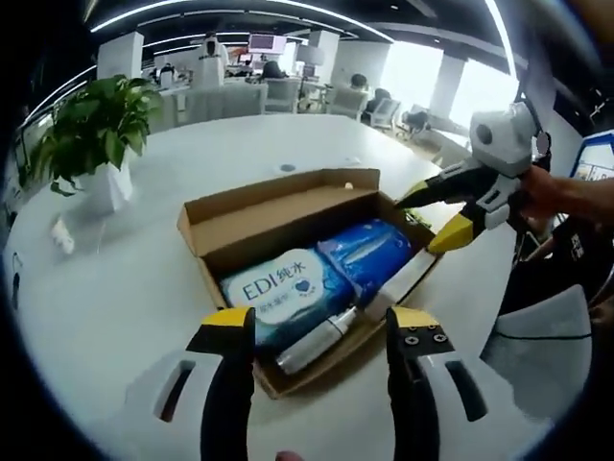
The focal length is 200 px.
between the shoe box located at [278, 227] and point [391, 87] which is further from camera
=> I'd go with point [391, 87].
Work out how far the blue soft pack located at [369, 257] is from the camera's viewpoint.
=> The blue soft pack located at [369, 257] sits about 26.2 centimetres away.
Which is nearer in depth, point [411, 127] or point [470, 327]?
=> Going with point [470, 327].
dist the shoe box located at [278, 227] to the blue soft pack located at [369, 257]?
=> Best guess: 12.6 centimetres.
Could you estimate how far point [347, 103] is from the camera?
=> About 241.3 centimetres.
